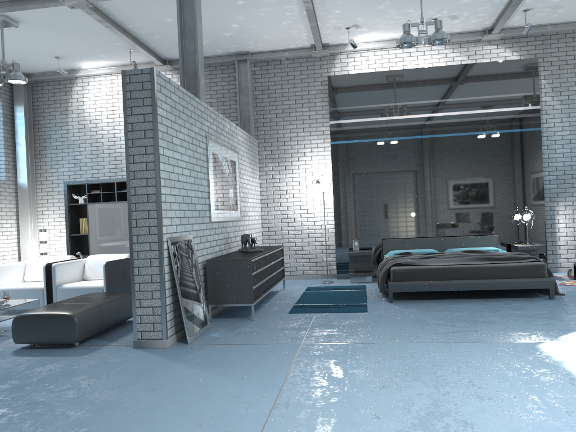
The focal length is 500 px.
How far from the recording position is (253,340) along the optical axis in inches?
180

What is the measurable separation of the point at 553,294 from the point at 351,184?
365 centimetres

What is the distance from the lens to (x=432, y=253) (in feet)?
23.6

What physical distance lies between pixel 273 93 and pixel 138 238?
510 cm

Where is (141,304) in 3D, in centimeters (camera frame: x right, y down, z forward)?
(-131, 79, 447)

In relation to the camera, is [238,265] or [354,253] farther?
[354,253]

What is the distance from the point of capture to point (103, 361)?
409 cm

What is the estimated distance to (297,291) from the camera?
745 centimetres

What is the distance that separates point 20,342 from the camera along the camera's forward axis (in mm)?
4606

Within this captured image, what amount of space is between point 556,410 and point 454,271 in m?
3.41

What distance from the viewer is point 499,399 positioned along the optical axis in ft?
9.49

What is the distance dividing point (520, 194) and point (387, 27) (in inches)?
135

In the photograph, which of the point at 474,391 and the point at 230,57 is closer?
the point at 474,391

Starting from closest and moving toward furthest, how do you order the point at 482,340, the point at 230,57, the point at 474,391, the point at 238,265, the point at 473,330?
the point at 474,391 → the point at 482,340 → the point at 473,330 → the point at 238,265 → the point at 230,57

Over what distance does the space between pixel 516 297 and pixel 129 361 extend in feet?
15.0

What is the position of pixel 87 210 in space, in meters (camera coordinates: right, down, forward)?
(-3.51, -0.10, 8.74)

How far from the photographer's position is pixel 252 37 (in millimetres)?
7956

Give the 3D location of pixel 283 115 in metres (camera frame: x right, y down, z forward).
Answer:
(-0.08, -1.79, 8.82)

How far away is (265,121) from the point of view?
8873 mm

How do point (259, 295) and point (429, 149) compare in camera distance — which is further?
point (429, 149)

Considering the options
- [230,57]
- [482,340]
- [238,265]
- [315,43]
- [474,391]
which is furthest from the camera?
[230,57]

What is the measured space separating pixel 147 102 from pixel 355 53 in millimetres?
5156

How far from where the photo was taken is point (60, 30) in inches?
288
